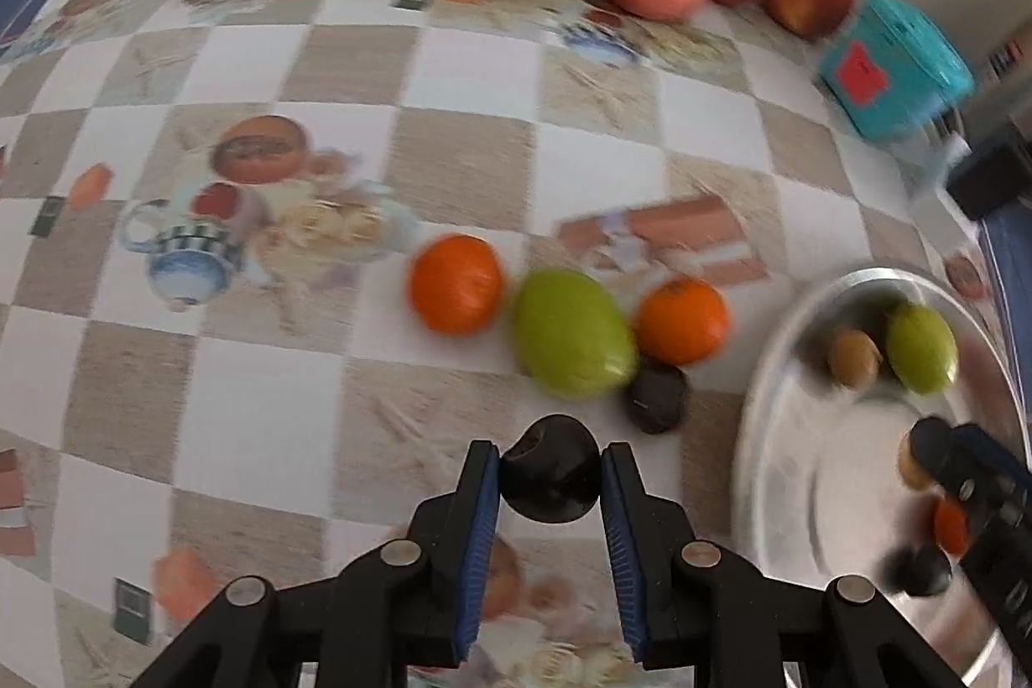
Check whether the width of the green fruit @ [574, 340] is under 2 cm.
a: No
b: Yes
a
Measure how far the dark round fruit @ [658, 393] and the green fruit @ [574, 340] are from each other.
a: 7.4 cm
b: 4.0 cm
b
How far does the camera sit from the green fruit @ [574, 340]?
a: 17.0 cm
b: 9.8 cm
a
